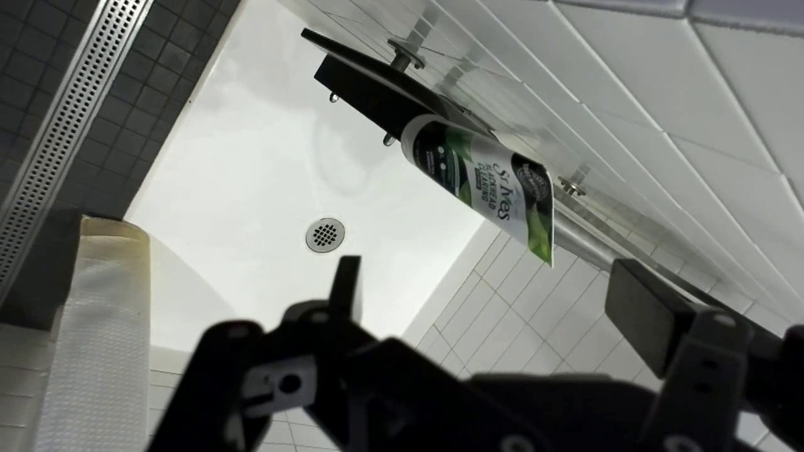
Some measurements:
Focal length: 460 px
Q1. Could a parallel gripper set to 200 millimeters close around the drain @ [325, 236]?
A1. yes

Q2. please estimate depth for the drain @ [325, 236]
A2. 1.363 meters

